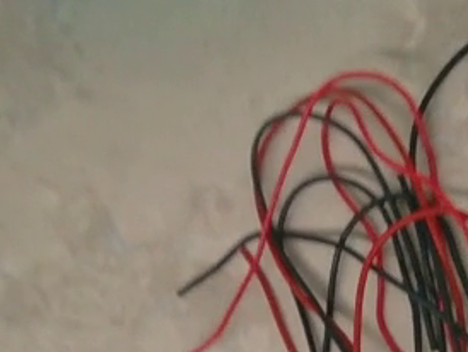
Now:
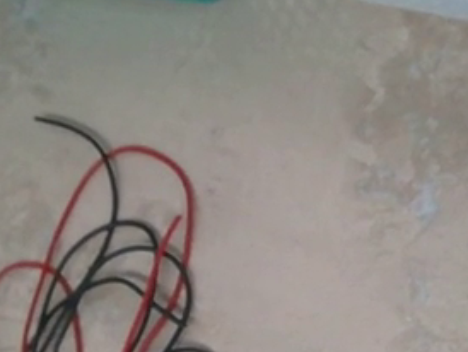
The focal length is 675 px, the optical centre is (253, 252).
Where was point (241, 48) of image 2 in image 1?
[268, 7]
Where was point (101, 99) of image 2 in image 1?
[140, 90]
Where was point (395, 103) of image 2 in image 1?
[439, 32]
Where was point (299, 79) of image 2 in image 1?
[332, 27]
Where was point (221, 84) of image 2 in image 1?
[253, 50]
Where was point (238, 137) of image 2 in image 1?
[277, 103]
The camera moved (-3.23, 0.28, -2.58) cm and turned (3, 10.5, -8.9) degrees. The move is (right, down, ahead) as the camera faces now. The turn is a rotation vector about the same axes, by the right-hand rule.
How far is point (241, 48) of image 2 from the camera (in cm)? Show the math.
In image 1: (268, 7)
Lens distortion: small
Without the rotation = (268, 7) rotated by (-3, -10.5, 8.9) degrees = (180, 40)
Shift in x = 180 - 241 = -61 px
Pixels from centre = 180 - 253 = -73 px
Depth = (focal length * move right - pixels from centre * move ahead) / shift = (675 * (-3.23) - (-73) * (-2.58)) / (-61) = (-2180.25 - 188.34) / (-61) = -2368.59 / (-61) = 38.8 cm
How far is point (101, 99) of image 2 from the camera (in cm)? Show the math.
In image 1: (140, 90)
Lens distortion: small
Without the rotation = (140, 90) rotated by (-3, -10.5, 8.9) degrees = (35, 95)
Shift in x = 35 - 101 = -66 px
Pixels from centre = 35 - 253 = -218 px
Depth = (focal length * move right - pixels from centre * move ahead) / shift = (675 * (-3.23) - (-218) * (-2.58)) / (-66) = (-2180.25 - 562.44) / (-66) = -2742.69 / (-66) = 41.6 cm
